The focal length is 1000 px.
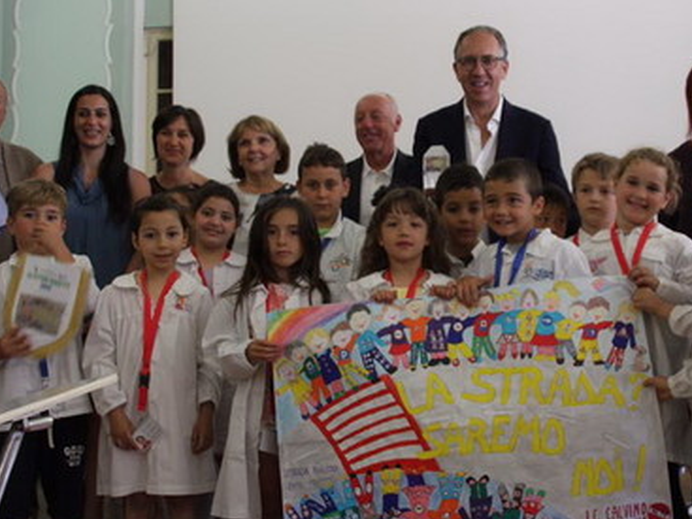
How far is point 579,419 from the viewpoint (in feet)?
8.72

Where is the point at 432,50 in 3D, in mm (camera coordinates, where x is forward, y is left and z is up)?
(6512, -570, 1380)

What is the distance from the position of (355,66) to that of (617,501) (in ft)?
14.7

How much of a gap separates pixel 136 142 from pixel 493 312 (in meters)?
4.82

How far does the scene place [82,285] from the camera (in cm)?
322

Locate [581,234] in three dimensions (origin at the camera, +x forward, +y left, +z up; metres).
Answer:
(2.97, -0.71, 0.07)

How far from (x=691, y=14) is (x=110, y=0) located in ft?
12.7

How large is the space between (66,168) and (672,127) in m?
3.88

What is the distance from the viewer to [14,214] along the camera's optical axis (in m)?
3.25

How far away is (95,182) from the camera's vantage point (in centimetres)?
392

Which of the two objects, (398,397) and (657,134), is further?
(657,134)

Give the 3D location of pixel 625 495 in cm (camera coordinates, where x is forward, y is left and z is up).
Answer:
(262, -74, -62)

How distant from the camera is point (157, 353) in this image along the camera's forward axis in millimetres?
3057

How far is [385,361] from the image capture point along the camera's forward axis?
2.75 metres

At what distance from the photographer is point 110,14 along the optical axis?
6.90 meters

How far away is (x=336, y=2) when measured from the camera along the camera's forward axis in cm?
664

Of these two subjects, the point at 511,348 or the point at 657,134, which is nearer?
the point at 511,348

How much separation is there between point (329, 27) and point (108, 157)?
306 cm

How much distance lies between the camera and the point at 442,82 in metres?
6.51

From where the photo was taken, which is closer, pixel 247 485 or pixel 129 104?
pixel 247 485

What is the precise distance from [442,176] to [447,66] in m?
3.60
